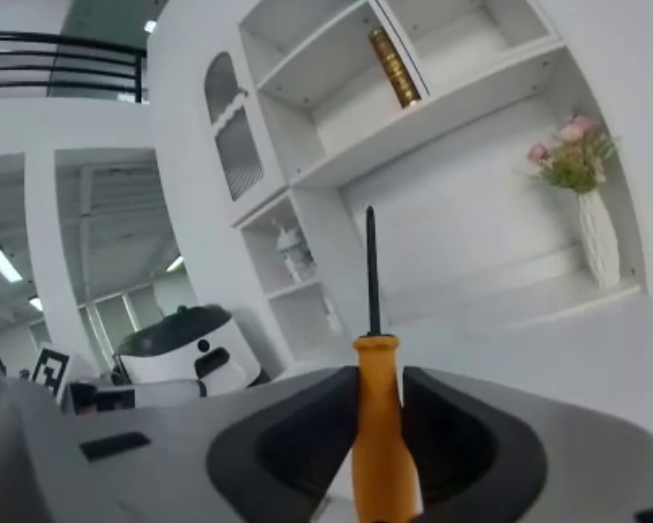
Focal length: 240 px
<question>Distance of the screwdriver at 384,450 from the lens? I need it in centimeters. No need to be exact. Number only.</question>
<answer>10</answer>
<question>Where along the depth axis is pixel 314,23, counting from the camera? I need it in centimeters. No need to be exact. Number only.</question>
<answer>68</answer>
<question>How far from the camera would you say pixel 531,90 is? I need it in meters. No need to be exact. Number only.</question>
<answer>0.38</answer>
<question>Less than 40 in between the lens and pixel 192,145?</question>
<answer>no</answer>
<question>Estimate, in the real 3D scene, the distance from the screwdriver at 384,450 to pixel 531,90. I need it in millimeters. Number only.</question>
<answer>746</answer>
